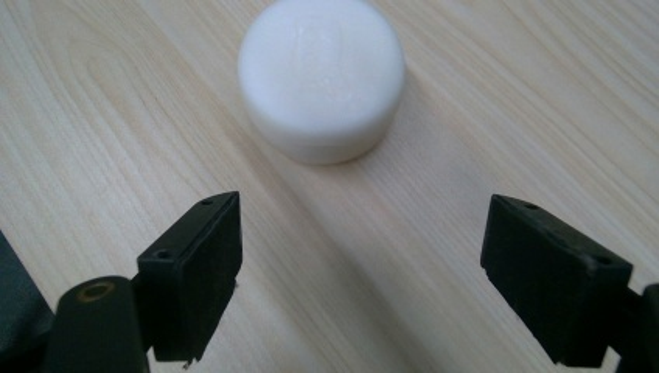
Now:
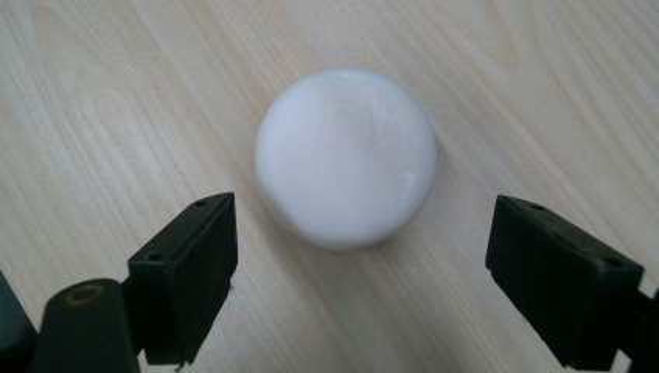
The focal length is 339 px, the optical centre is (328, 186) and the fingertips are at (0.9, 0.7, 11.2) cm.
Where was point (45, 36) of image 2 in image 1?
[40, 11]
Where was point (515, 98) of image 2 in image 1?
[476, 30]
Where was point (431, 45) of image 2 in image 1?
out of view
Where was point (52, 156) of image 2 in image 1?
[53, 124]
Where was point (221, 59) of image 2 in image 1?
[203, 18]
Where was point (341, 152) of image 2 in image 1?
[314, 59]
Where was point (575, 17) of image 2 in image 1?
out of view
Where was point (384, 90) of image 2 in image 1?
[350, 6]
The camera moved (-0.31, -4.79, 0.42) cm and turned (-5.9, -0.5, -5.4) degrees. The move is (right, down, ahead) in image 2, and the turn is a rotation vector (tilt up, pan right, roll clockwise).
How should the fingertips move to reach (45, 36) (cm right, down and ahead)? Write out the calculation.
Match in image 1: (40, 11)
Lens distortion: small
Without the rotation = (40, 11) rotated by (5.9, 0.5, 5.4) degrees = (47, -63)
Shift in y = -63 - 36 = -99 px
Pixels from centre = -63 - 186 = -249 px
Depth = (focal length × move down - pixels from centre × move ahead) / shift = (339 × (-4.79) - (-249) × 0.42) / (-99) = (-1623.81 - (-104.58)) / (-99) = -1519.23 / (-99) = 15.3 cm
Right of the camera ≈ -12.9 cm
Down from the camera ≈ -6.9 cm
Offset = (right, down, depth) - fingertips = (-12.9, -6.9, 15.3) - (0.9, 0.7, 11.2) = (-13.8, -7.6, 4.1) cm
Between the fingers? no
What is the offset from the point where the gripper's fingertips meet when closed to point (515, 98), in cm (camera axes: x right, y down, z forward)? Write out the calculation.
Match in image 1: (476, 30)
Lens distortion: small
Without the rotation = (476, 30) rotated by (5.9, 0.5, 5.4) degrees = (504, 1)
Shift in y = 1 - 98 = -97 px
Pixels from centre = 1 - 186 = -185 px
Depth = (focal length × move down - pixels from centre × move ahead) / shift = (339 × (-4.79) - (-185) × 0.42) / (-97) = (-1623.81 - (-77.7)) / (-97) = -1546.11 / (-97) = 15.9 cm
Right of the camera = (x - centre x) × depth / focal length = (515 - 328) × 15.9 / 339 = 8.8 cm
Down from the camera = (y - centre y) × depth / focal length = (98 - 186) × 15.9 / 339 = -4.1 cm
Offset = (right, down, depth) - fingertips = (8.8, -4.1, 15.9) - (0.9, 0.7, 11.2) = (7.9, -4.8, 4.7) cm
Between the fingers? no
